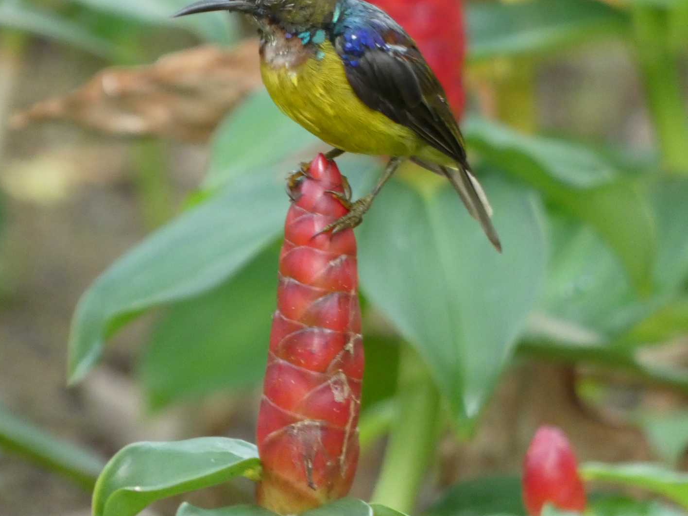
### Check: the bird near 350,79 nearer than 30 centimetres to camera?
No

